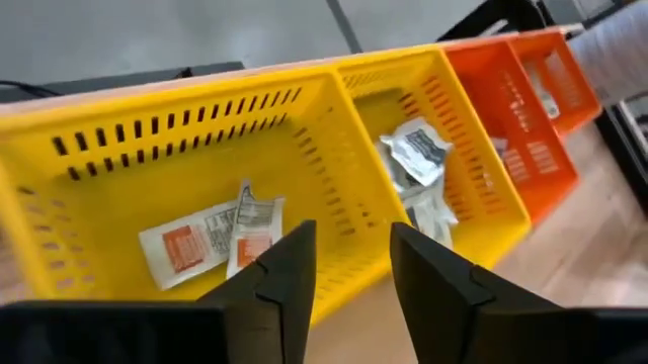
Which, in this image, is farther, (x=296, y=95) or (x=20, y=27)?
(x=20, y=27)

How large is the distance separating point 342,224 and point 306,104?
0.259ft

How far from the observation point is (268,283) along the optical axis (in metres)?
0.065

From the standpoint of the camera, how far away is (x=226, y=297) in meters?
0.059

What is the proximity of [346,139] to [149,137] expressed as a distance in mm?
101

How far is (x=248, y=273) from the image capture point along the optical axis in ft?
0.227

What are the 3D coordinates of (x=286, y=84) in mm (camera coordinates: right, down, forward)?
(-21, -53, 173)

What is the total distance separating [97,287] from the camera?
5.65 inches

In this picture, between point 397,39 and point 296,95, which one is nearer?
point 296,95

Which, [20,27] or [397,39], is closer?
[20,27]

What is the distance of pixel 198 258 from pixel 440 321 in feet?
0.434

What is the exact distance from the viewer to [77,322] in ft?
0.111

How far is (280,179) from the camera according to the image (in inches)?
8.20

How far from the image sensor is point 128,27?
105.8 cm

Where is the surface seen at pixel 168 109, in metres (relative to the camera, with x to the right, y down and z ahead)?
(-0.068, -0.033, 0.142)

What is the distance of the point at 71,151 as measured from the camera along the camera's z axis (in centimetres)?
13.2

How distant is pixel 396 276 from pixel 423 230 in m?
0.139

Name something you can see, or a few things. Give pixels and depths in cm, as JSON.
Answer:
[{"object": "yellow tray", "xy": [152, 152], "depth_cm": 16.4}]
